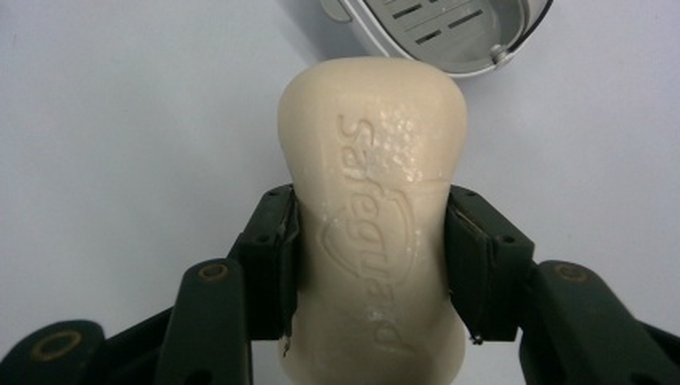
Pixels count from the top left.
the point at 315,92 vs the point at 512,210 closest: point at 315,92
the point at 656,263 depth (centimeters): 20
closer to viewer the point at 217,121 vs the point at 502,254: point at 502,254
